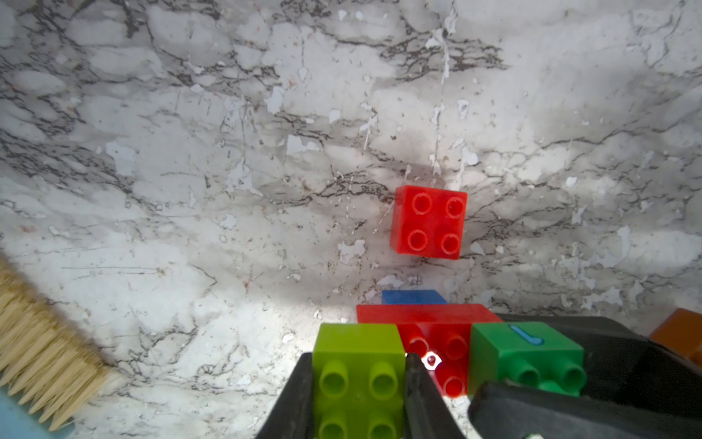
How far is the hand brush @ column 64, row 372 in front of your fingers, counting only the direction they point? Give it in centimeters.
1.6 cm.
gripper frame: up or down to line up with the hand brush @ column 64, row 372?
Down.
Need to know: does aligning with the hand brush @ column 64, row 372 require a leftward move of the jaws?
Yes.
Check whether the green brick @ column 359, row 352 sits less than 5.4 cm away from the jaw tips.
Yes.
